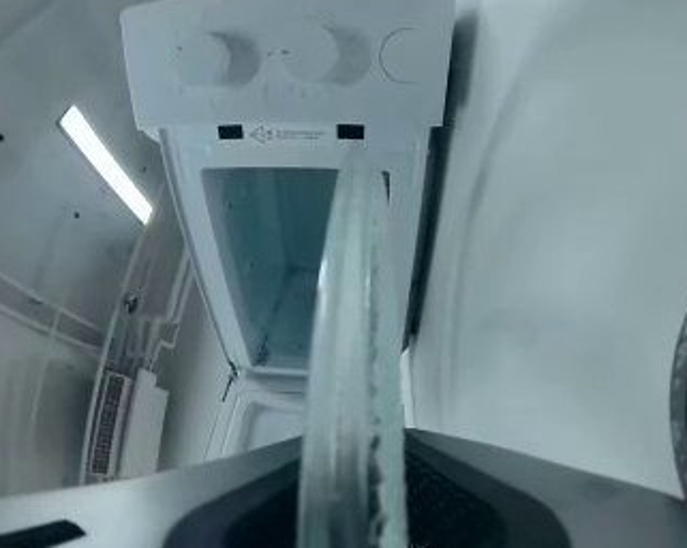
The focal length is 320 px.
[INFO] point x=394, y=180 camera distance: 0.9 feet
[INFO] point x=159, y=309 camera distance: 10.4 feet
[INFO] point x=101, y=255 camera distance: 9.4 feet
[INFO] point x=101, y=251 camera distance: 9.4 feet
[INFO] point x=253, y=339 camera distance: 1.4 feet
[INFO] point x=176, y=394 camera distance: 10.1 feet
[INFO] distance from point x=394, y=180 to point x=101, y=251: 11.7 feet
